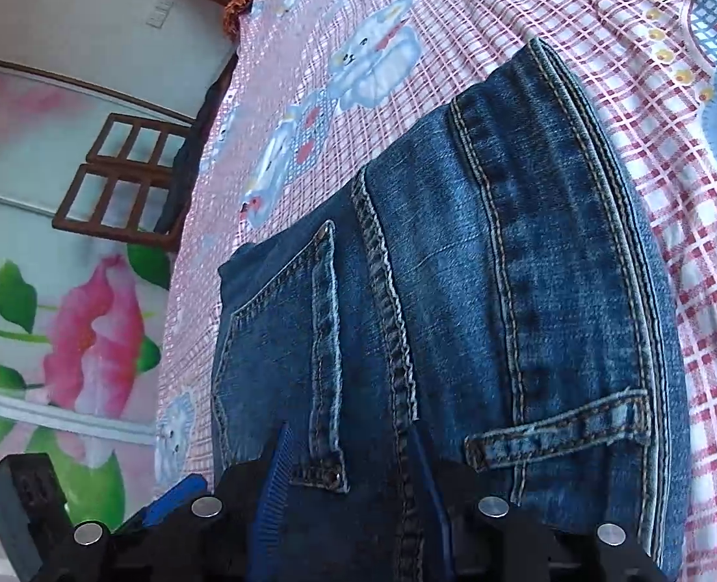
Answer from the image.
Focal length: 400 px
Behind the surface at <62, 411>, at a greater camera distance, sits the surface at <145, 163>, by 351 millimeters.
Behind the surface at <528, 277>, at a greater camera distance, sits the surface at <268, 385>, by 98 millimeters.
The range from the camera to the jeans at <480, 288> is 122 millimeters.
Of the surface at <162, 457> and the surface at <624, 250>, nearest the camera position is the surface at <624, 250>.
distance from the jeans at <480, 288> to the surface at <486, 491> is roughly 64 millimeters
